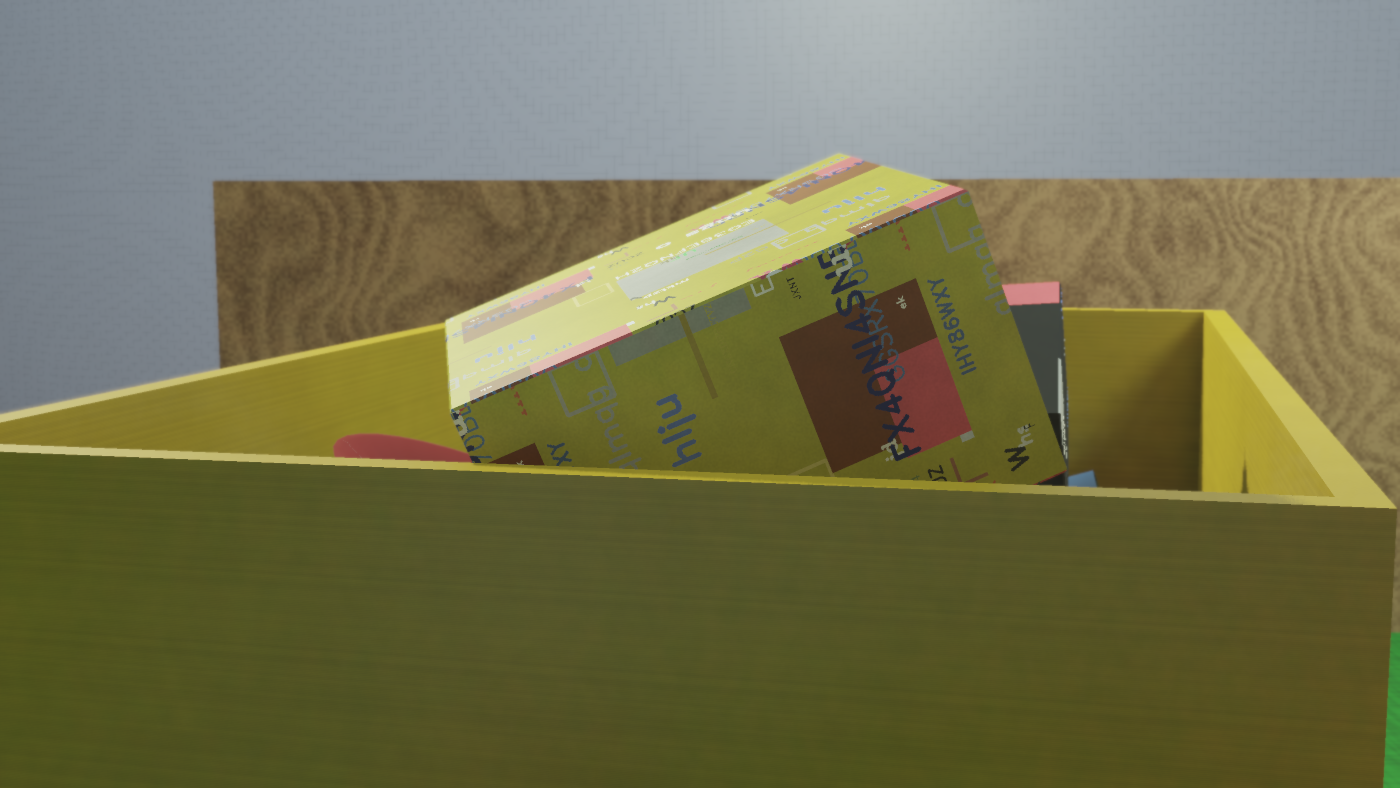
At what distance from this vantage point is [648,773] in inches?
16.38

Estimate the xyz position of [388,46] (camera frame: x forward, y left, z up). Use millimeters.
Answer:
(4302, 804, 897)

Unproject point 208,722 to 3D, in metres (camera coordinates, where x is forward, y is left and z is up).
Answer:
(0.445, 0.131, -0.088)

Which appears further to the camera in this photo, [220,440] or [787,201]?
[220,440]

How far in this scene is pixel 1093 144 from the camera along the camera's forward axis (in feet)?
12.552

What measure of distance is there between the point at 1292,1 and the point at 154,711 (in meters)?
3.657

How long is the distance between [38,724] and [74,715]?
12mm

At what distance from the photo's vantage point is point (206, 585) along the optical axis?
440 millimetres

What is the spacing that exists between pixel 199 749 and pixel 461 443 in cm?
42.7

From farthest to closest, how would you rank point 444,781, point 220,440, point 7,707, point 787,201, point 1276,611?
point 220,440
point 787,201
point 7,707
point 444,781
point 1276,611

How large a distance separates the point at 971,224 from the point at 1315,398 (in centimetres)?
70.0

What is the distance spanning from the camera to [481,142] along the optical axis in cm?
425.9

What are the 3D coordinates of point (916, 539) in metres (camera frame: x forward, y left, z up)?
(0.393, -0.051, -0.034)

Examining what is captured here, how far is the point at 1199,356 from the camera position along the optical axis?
0.939 metres

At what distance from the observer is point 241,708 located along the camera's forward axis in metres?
0.442

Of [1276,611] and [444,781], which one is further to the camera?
[444,781]

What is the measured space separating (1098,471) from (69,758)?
64.7 cm

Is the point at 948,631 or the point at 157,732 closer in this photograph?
the point at 948,631

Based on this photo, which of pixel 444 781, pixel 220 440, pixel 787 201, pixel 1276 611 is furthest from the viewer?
pixel 220 440

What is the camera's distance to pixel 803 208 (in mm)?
514

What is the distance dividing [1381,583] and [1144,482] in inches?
23.44

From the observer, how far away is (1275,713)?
378 millimetres

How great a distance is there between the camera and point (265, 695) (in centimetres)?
43.9
